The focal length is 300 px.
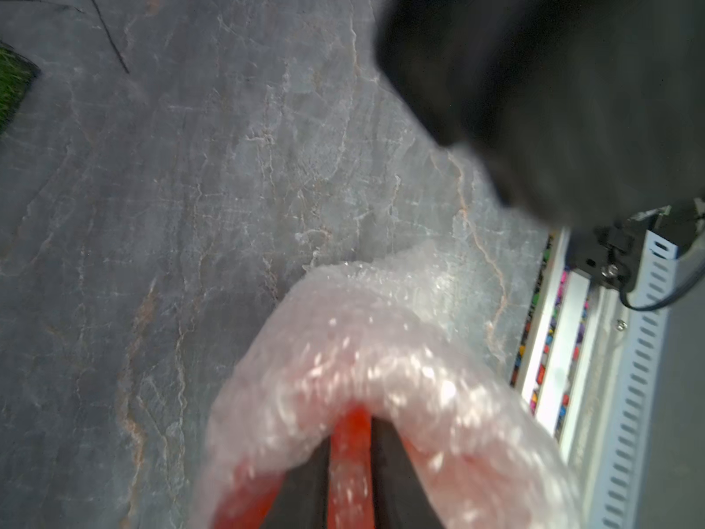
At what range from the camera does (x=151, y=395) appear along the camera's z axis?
0.695 ft

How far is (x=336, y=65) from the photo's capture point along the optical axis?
271 millimetres

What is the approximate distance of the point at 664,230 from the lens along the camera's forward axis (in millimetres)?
318

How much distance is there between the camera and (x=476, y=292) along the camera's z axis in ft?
0.89

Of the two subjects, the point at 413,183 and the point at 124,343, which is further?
the point at 413,183

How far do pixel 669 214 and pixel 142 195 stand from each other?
1.670 ft

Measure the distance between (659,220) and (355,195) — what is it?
323 millimetres

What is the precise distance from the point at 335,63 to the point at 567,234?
0.27m

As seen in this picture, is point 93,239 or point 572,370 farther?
point 572,370

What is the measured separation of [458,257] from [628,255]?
0.17 metres

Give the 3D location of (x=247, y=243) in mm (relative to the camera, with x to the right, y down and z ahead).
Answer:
(-85, -17, 238)

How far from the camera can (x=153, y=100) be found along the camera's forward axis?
237 mm

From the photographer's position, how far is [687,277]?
317mm

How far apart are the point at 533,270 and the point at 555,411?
0.393 feet

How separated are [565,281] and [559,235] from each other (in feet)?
0.14

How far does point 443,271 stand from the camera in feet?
0.88

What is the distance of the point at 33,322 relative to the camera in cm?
20.3

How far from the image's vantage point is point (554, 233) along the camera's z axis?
294 mm

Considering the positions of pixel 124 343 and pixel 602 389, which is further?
pixel 602 389

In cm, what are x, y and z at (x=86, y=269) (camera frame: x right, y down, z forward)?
(-19.8, 0.3, 21.3)

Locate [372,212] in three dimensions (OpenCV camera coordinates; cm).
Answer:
(1.8, -4.3, 26.1)
